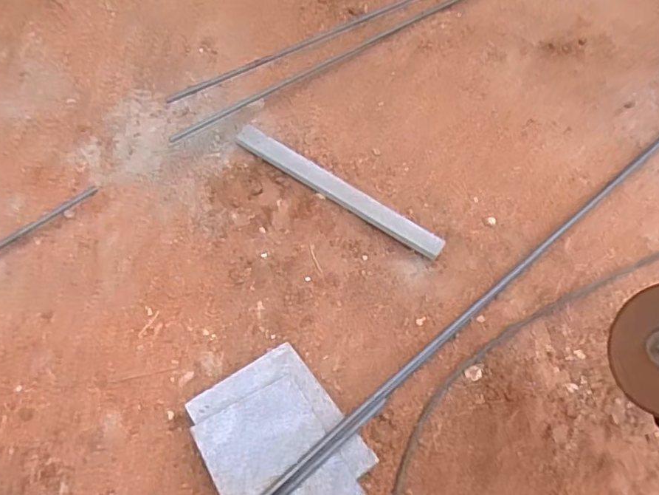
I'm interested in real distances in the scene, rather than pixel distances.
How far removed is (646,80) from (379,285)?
593 millimetres

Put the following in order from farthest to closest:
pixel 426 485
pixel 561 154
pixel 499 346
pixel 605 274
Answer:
pixel 561 154 > pixel 605 274 > pixel 499 346 > pixel 426 485

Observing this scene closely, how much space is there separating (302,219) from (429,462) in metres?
0.308

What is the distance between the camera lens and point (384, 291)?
24.95 inches

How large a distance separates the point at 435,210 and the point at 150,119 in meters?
0.408

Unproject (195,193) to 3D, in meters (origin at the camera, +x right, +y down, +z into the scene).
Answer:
(-0.172, -0.068, 0.672)

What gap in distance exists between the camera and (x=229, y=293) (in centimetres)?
60.9

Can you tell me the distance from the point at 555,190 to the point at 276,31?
1.551 ft

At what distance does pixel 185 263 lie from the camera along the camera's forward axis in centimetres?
62.0

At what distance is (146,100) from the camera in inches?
29.33

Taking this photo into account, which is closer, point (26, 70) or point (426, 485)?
point (426, 485)

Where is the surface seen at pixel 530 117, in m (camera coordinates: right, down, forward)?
(0.292, -0.189, 0.798)

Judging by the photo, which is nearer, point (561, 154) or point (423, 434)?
point (423, 434)

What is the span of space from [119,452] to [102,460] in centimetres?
1.6

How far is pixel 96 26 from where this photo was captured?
79.6cm

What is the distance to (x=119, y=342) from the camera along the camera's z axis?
22.49 inches

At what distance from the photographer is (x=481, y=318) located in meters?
0.619

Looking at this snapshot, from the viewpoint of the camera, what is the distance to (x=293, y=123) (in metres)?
0.733

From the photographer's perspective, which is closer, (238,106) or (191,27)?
(238,106)

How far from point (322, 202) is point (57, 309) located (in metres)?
0.333

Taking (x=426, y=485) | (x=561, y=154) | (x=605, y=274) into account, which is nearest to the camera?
(x=426, y=485)

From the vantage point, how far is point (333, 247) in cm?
65.5

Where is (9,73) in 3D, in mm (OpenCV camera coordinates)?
(-456, -248, 736)
